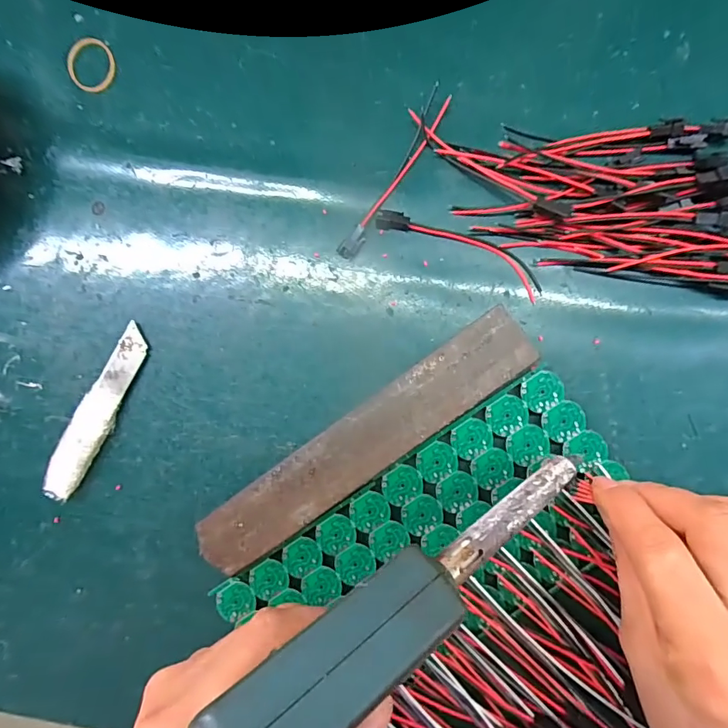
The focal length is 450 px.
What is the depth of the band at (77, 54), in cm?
27.2
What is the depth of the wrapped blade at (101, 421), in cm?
26.1
